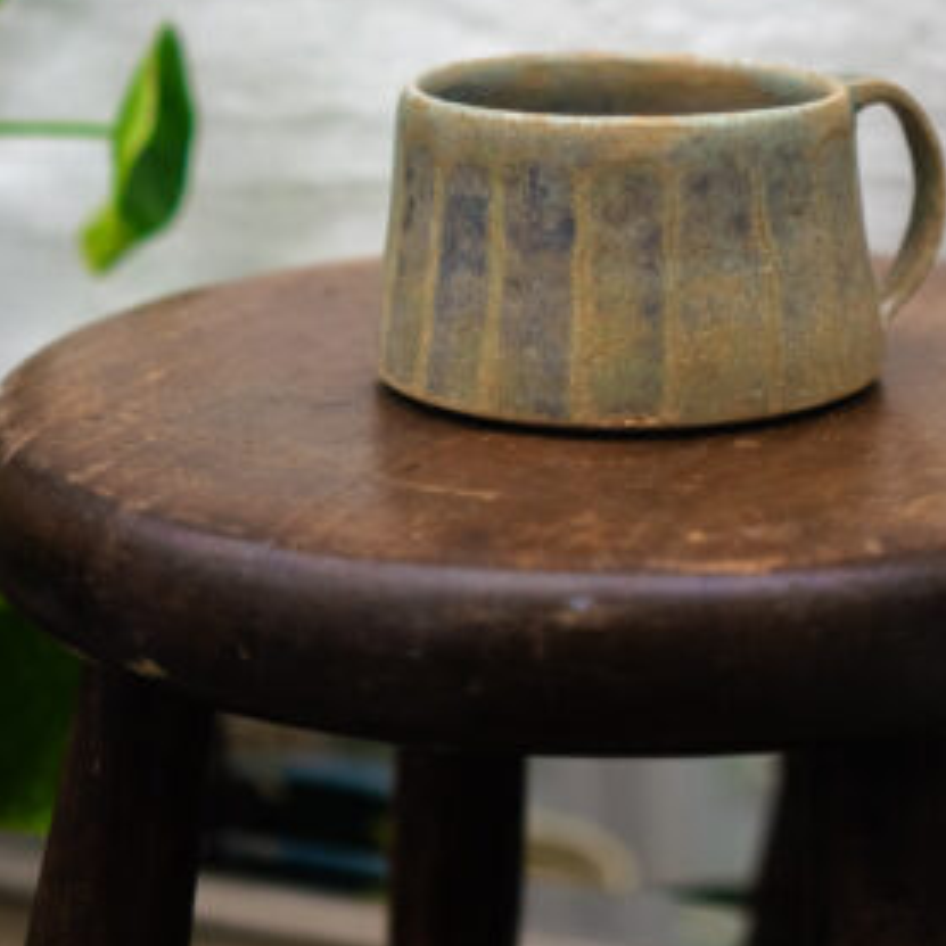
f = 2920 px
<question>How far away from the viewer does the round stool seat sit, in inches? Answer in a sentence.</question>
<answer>The camera's distance to the round stool seat comes out to 22.8 inches.</answer>
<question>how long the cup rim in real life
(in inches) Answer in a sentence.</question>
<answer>The longest measurement of the cup rim is around 4.1 inches.</answer>
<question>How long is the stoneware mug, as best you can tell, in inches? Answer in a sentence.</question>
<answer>The physical length of the stoneware mug comes to roughly 4.8 inches.</answer>
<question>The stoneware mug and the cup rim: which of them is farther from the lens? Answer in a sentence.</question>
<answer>Given the stoneware mug and the cup rim, the farther one from the lens is the cup rim.</answer>
